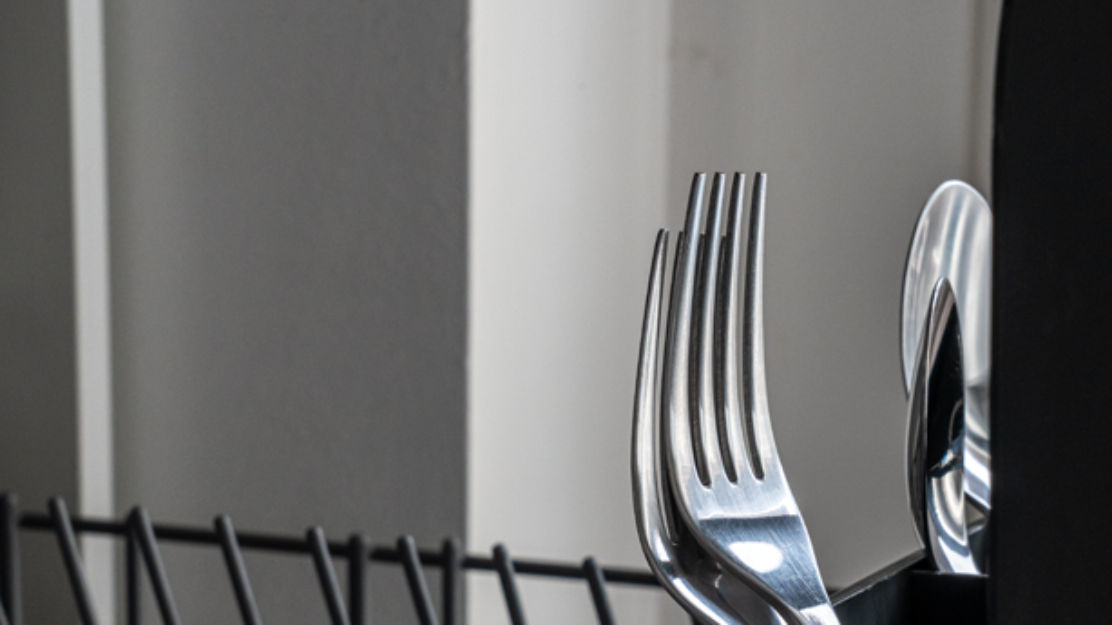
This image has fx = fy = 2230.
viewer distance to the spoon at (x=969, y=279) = 44.9 cm
